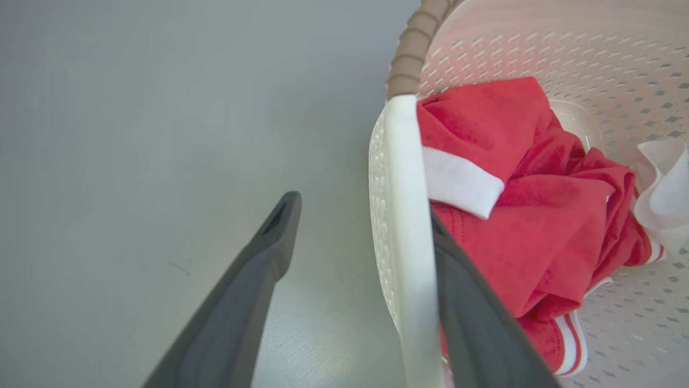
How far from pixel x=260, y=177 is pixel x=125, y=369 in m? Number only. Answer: 0.168
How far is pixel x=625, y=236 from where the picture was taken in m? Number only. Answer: 0.167
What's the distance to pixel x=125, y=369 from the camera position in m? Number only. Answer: 0.175
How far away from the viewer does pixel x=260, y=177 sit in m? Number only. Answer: 0.194
